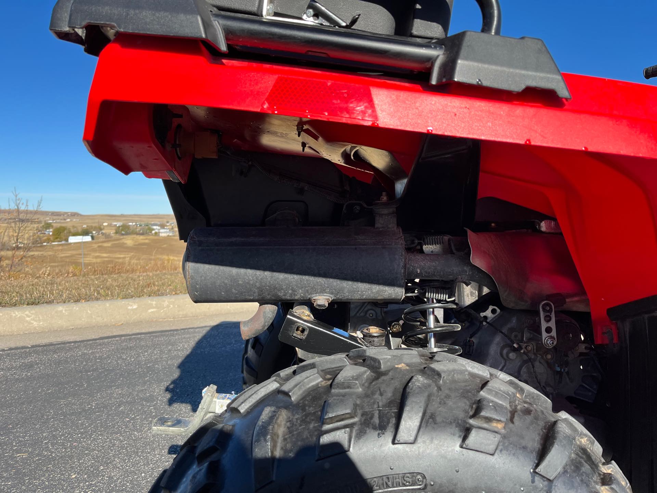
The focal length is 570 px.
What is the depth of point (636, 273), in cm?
98.1
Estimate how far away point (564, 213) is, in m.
1.03
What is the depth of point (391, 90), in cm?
76.0
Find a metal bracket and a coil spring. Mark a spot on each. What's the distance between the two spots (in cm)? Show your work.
Metal bracket: pixel (315, 335), depth ≈ 112.0 cm
Coil spring: pixel (427, 330), depth ≈ 109.4 cm
Offset across the image ≈ 21.7 cm
Depth offset = 112.0 - 109.4 = 2.6 cm
Total distance = √(offset across the image² + depth offset²) = √(21.7² + 2.6²) = 21.9 cm
